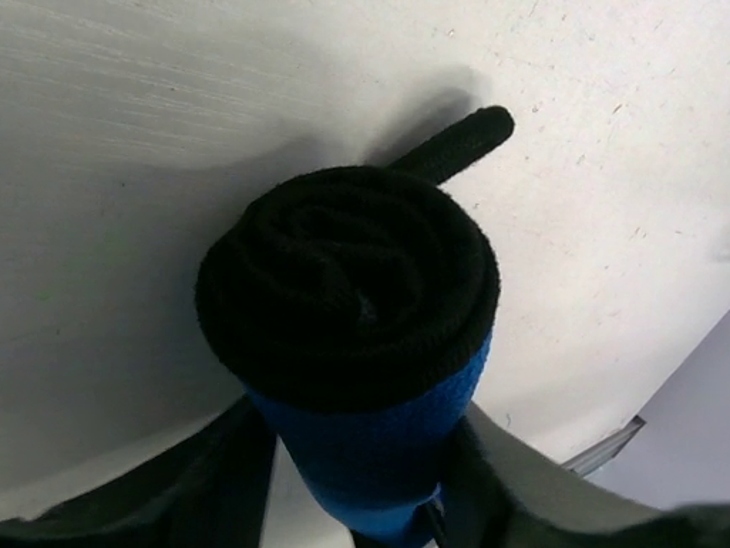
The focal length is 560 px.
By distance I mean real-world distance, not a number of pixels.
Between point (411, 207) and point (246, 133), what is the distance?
3.3 centimetres

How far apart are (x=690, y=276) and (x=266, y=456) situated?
367mm

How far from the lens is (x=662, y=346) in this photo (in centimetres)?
48.9

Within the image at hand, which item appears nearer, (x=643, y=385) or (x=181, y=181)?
(x=181, y=181)

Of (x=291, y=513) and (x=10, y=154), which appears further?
(x=291, y=513)

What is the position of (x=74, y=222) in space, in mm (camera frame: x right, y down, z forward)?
(-48, -8, 93)

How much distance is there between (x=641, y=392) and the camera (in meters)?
0.59

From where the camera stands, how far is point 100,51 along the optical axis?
3.15 inches

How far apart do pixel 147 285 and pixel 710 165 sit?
0.885ft

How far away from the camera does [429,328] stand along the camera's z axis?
0.08 meters

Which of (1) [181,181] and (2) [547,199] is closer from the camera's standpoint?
(1) [181,181]

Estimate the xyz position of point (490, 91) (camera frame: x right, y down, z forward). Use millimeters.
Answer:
(30, -44, 134)

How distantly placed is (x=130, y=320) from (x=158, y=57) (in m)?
0.05

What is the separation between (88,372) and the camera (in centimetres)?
11.4

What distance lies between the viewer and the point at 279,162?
11.0 centimetres

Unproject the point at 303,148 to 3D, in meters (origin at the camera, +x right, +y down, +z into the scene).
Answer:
(-0.012, -0.025, 0.111)

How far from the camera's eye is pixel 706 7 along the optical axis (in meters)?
0.17

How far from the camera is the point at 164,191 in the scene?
99mm

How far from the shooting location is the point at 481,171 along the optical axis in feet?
0.50

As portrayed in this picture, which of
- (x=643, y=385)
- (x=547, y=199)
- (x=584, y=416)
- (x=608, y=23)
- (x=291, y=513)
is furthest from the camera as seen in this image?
(x=643, y=385)

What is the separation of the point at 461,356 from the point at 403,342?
1.0 cm

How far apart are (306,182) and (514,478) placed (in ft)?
0.20

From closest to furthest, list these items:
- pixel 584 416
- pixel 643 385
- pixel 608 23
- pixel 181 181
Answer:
pixel 181 181 → pixel 608 23 → pixel 584 416 → pixel 643 385
